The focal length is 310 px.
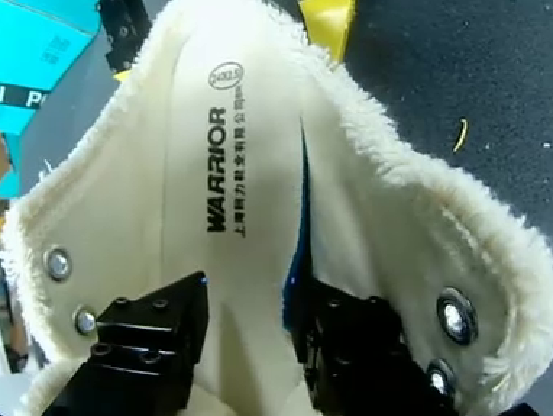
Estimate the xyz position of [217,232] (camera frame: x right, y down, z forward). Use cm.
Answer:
(-2.3, 1.0, 11.8)

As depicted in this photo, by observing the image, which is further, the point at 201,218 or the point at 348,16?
the point at 201,218

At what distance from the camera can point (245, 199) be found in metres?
0.114

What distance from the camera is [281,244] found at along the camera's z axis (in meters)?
0.109

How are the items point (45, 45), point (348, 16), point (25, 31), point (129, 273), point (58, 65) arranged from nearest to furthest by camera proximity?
point (348, 16), point (129, 273), point (25, 31), point (45, 45), point (58, 65)

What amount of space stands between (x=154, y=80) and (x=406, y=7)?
0.373 ft

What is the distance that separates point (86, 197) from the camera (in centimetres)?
8.9

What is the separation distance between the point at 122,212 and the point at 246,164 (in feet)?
0.170

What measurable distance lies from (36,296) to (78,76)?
278 mm

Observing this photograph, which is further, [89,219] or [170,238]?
[170,238]

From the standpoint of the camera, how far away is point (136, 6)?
0.115m

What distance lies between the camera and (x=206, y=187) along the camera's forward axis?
118 millimetres

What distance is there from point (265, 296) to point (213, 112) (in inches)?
2.95

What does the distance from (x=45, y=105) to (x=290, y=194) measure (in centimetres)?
38.2

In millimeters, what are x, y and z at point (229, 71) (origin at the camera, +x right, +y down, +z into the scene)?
(-18, -55, 114)

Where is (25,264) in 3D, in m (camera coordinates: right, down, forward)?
(-0.070, 0.019, 0.064)

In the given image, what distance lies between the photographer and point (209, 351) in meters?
0.121

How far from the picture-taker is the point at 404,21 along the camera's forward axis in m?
0.104

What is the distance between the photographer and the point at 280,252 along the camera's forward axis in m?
0.110

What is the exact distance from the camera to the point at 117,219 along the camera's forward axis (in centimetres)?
10.5

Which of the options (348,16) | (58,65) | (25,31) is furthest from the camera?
(58,65)
